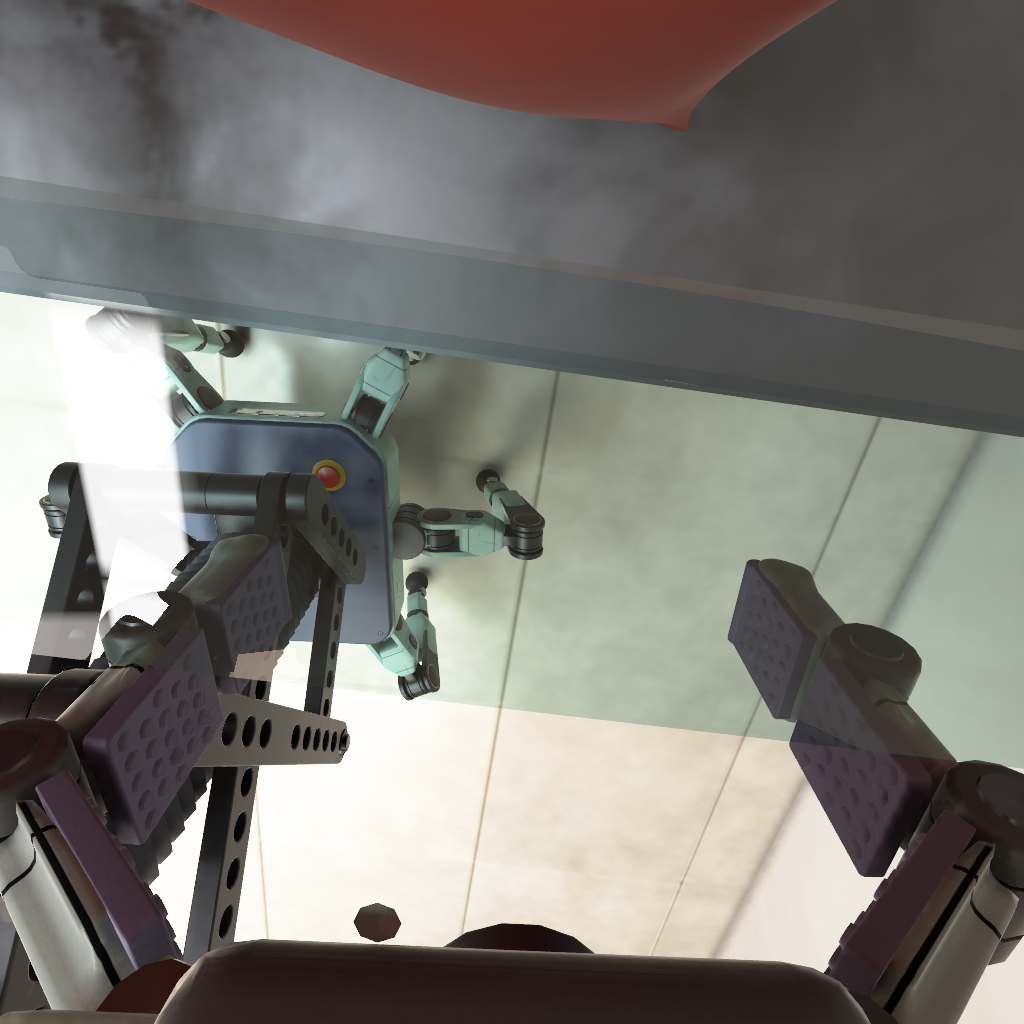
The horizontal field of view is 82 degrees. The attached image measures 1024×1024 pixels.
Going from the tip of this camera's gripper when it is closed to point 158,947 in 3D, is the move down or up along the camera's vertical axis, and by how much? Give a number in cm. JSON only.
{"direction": "down", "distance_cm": 2.8}

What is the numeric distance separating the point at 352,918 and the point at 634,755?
3.482ft

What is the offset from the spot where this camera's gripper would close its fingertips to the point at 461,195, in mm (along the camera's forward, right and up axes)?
(118, -22, 157)

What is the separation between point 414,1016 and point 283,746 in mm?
604

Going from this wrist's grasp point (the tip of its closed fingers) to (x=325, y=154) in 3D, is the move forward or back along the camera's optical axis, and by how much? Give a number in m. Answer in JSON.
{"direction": "forward", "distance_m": 0.112}

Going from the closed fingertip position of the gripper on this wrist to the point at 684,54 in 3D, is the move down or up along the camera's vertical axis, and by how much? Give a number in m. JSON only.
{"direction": "up", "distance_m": 0.092}

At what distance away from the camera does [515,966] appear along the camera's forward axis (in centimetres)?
2.6

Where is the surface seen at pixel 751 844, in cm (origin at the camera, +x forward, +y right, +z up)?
(159.6, 65.6, -91.1)

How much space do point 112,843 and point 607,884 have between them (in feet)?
6.39

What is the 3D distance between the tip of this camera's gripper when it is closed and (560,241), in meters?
0.19

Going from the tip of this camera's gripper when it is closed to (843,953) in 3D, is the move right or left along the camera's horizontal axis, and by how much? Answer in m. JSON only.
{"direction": "right", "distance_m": 0.035}

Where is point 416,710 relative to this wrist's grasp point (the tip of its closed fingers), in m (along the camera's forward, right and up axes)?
(1.265, -0.230, -0.460)

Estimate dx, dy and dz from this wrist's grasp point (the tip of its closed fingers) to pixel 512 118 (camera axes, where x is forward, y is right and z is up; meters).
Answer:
(0.105, 0.000, 0.182)

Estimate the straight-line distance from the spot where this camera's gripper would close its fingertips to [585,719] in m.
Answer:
1.37

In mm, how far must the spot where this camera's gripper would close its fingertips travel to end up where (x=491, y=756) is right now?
1457

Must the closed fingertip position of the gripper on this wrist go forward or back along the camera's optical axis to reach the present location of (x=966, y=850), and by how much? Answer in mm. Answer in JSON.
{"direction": "back", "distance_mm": 63}

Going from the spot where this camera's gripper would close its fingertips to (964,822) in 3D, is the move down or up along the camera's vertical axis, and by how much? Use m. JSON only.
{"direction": "down", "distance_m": 0.022}

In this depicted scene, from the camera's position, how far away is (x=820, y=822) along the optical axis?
1.40 meters

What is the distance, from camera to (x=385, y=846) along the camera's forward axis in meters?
1.63

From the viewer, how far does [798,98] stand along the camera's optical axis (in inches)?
9.42
